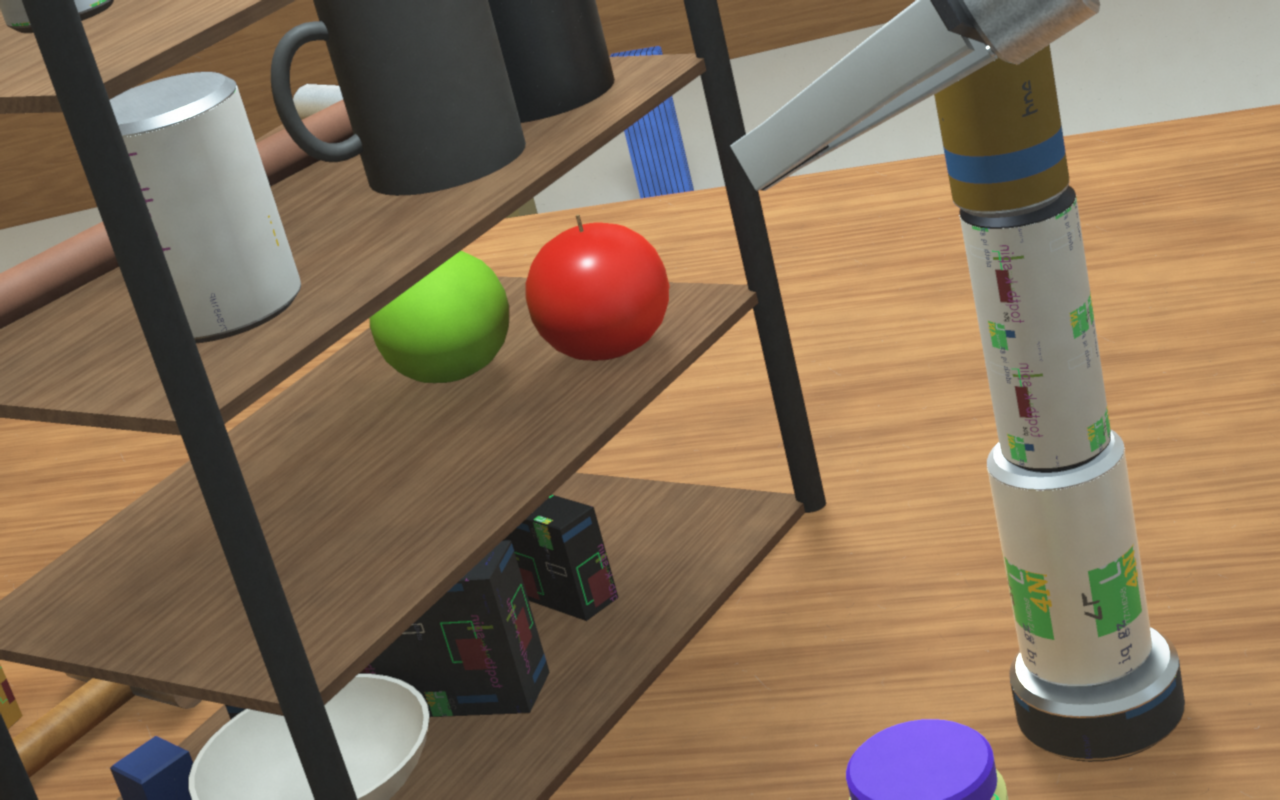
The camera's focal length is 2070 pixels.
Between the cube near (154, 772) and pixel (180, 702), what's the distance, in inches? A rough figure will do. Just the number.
5
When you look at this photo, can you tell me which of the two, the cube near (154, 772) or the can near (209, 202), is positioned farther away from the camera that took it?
cube
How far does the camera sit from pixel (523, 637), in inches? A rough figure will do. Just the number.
46
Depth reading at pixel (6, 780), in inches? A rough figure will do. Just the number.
44
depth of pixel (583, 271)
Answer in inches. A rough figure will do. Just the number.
46
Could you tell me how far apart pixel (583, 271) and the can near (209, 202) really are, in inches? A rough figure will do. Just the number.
11
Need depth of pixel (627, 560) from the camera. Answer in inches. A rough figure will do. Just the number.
51
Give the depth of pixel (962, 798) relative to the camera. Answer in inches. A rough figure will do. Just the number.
33
